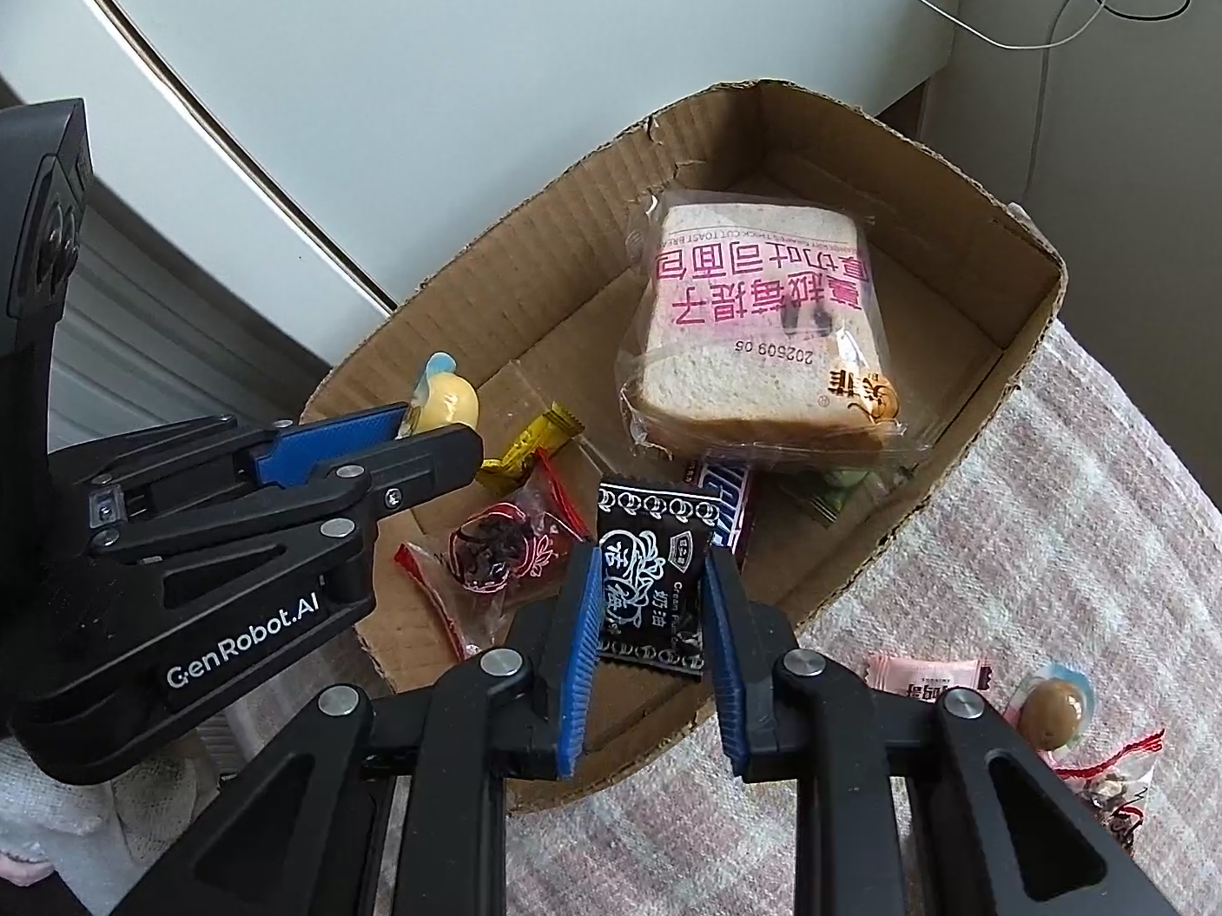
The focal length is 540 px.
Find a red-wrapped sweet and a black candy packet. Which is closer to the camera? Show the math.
Red-wrapped sweet: pixel (495, 550), depth ≈ 16.5 cm
Black candy packet: pixel (651, 572), depth ≈ 11.4 cm
Depths: 11.4 < 16.5
Closer to the camera: black candy packet
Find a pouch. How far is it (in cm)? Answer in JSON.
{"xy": [443, 398], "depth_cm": 15.0}
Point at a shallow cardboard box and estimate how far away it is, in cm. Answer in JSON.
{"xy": [556, 190], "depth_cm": 19.7}
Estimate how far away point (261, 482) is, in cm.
12.3
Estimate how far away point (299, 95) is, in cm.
13.8
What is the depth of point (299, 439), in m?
0.132
